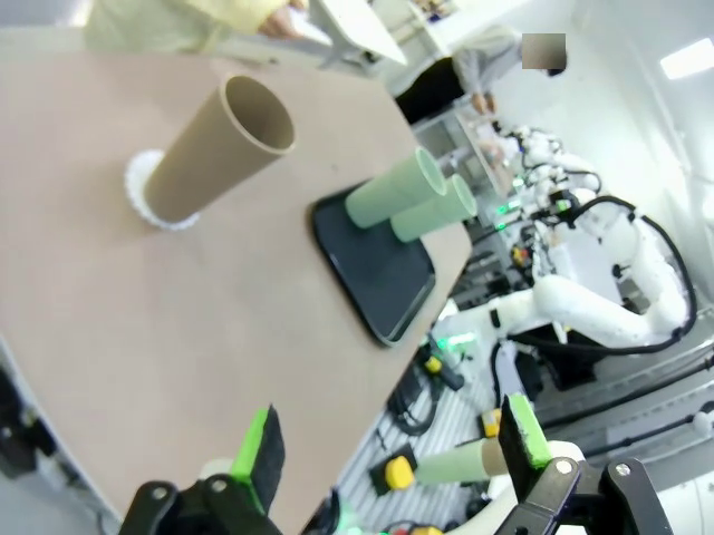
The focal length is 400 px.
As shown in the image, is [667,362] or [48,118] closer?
[48,118]

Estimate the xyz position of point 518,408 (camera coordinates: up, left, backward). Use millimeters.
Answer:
(-48, -58, -133)

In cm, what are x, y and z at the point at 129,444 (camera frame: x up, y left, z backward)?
(-14.0, 18.6, -28.1)

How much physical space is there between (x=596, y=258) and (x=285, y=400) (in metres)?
2.582

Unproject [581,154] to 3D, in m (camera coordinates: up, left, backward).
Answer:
(1.494, -2.801, -4.377)

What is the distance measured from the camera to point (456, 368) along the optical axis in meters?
1.095

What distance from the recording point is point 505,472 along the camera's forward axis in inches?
28.13

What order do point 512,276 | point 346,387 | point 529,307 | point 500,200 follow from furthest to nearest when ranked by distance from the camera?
point 500,200 → point 512,276 → point 529,307 → point 346,387

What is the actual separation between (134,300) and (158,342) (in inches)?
1.78

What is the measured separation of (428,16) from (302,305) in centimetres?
400.8

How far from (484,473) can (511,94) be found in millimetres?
4910

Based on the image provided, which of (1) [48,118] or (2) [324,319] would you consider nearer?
(1) [48,118]

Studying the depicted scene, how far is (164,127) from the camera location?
437 millimetres

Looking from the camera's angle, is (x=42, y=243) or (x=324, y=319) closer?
(x=42, y=243)

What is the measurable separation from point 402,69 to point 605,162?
272.4cm

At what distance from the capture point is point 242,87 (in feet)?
1.120

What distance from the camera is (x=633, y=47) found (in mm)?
3038

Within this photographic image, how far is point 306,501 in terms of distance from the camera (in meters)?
0.398

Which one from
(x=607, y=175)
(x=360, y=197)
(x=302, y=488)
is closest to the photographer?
(x=302, y=488)

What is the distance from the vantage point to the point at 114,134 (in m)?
0.373

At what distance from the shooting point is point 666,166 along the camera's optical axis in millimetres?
3534

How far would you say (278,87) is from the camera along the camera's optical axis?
2.235 feet

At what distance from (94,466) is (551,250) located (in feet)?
9.530
